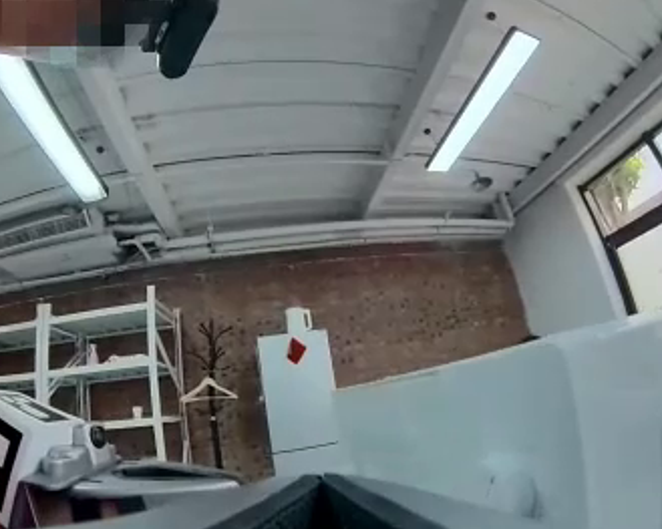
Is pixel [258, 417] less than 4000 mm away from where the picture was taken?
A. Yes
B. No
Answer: A. Yes
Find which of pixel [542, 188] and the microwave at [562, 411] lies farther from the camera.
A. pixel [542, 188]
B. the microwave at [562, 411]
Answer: A. pixel [542, 188]
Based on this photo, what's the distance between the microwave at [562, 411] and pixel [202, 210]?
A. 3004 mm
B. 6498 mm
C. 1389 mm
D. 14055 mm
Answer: A. 3004 mm
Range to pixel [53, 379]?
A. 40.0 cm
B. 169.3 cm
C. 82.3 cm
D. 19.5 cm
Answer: B. 169.3 cm
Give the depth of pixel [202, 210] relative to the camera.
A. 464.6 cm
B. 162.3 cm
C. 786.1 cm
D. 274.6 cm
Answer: D. 274.6 cm
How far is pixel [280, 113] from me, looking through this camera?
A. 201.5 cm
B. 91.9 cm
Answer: A. 201.5 cm
